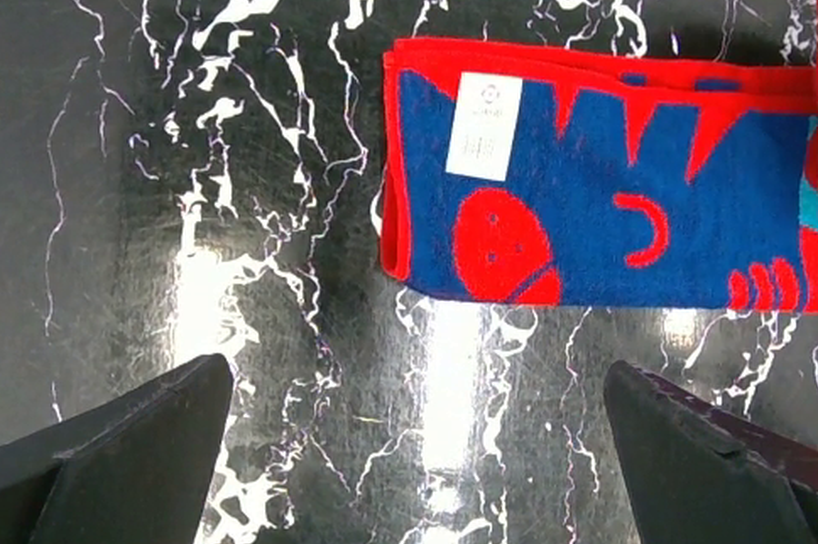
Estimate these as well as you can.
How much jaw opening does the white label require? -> 31 mm
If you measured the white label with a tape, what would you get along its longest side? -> 50 mm
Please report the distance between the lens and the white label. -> 322 mm
